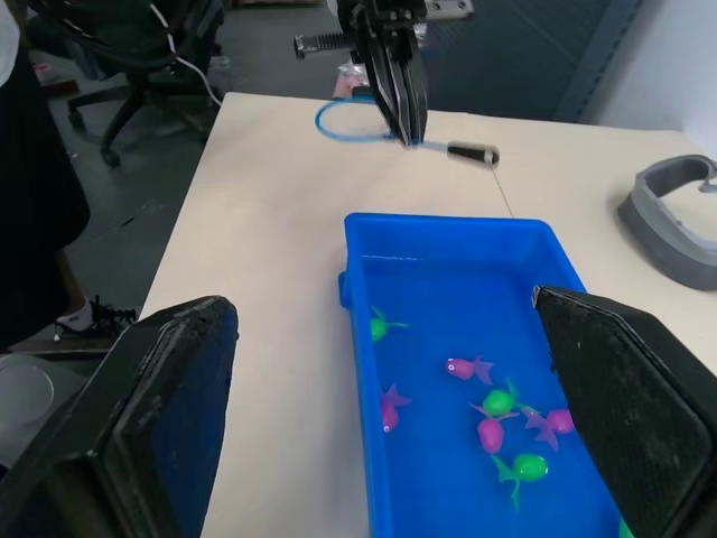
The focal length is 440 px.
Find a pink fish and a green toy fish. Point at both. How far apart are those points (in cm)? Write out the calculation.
Pink fish: at (462, 369), depth ≈ 34.4 cm
Green toy fish: at (499, 402), depth ≈ 32.3 cm
Offset in the image plane ≈ 3.0 cm
Depth offset = 34.4 − 32.3 = 2.1 cm
Straight-line distance = √(offset in the image plane² + depth offset²) = √(3.0² + 2.1²) = 3.7 cm
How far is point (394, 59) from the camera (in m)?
0.280
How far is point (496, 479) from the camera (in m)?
0.295
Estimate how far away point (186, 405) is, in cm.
6.6
